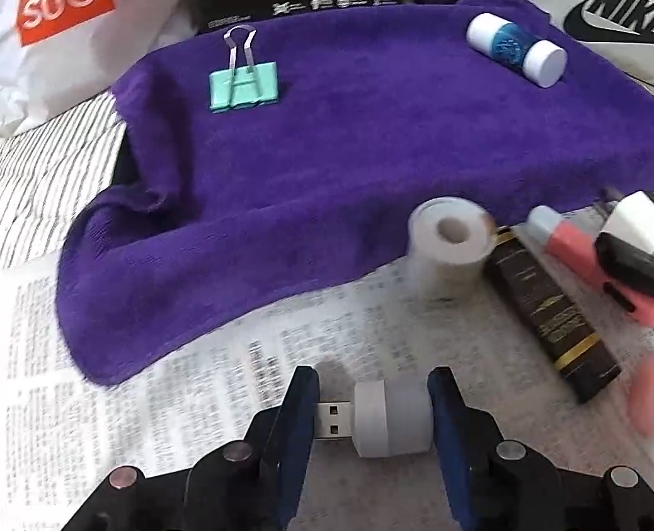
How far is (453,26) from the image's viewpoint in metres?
0.27

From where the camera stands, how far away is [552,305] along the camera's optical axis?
127mm

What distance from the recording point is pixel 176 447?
0.12 metres

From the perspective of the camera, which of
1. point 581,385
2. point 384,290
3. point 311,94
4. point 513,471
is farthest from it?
point 311,94

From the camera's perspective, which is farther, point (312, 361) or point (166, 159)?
point (166, 159)

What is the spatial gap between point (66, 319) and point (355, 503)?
12.1 centimetres

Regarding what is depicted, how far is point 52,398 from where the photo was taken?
126 millimetres

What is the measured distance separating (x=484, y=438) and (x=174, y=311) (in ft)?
0.36

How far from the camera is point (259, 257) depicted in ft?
0.43

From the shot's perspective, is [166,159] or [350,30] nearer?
[166,159]

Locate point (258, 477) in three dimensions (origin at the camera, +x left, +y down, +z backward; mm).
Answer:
(16, 45, -73)

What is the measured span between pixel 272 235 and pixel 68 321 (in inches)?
3.41

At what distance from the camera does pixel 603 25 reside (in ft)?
0.80

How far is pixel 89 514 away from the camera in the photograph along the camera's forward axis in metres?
0.06

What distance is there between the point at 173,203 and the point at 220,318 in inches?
2.37

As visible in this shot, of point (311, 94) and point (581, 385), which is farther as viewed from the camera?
point (311, 94)

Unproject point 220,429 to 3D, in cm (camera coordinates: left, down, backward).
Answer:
(3.8, 5.5, -12.0)

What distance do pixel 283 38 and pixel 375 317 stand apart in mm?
223

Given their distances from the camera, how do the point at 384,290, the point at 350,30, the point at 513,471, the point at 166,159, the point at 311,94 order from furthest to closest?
the point at 350,30
the point at 311,94
the point at 166,159
the point at 384,290
the point at 513,471

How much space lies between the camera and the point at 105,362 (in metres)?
0.13

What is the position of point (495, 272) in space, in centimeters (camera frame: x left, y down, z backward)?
(-6.5, 0.2, -14.1)

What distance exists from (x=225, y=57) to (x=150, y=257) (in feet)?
0.64

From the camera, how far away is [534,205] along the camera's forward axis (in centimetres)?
15.2
